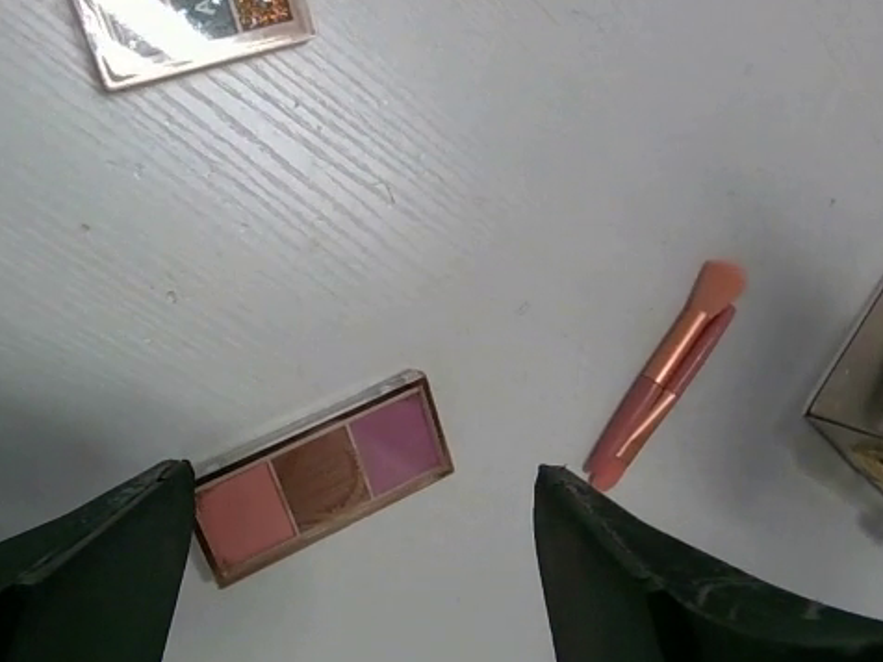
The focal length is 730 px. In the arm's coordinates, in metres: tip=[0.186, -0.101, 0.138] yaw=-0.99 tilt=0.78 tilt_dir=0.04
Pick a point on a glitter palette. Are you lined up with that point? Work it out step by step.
Glitter palette: pixel (167, 10)
Going straight down, the gripper lands at: (214, 368)
Error right in the image ~ -0.010 m
Error up in the image ~ 0.116 m
Image right, in the arm's axes = (cos(yaw), sin(yaw)) = (cos(-0.99), sin(-0.99)) = (0.549, -0.836)
Image up, in the arm's axes = (-sin(yaw), cos(yaw)) = (0.836, 0.549)
Move = error right * image right + error up * image up = -0.010 * (0.549, -0.836) + 0.116 * (0.836, 0.549) = (0.091, 0.072) m
Goal = tip + move = (0.186, -0.101) + (0.091, 0.072) = (0.277, -0.029) m
Length of the move = sqrt(0.091**2 + 0.072**2) = 0.116 m
Lined up (within 0.02 m)? 0.116 >= 0.02, so no
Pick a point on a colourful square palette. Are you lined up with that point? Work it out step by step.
Colourful square palette: pixel (295, 486)
Going straight down, the gripper lands at: (214, 368)
Error right in the image ~ 0.026 m
Error up in the image ~ -0.047 m
Image right, in the arm's axes = (cos(yaw), sin(yaw)) = (cos(-0.99), sin(-0.99)) = (0.549, -0.836)
Image up, in the arm's axes = (-sin(yaw), cos(yaw)) = (0.836, 0.549)
Move = error right * image right + error up * image up = 0.026 * (0.549, -0.836) + (-0.047) * (0.836, 0.549) = (-0.025, -0.048) m
Goal = tip + move = (0.186, -0.101) + (-0.025, -0.048) = (0.161, -0.149) m
Length of the move = sqrt((-0.025)**2 + (-0.048)**2) = 0.054 m
Lined up (within 0.02 m)? 0.054 >= 0.02, so no
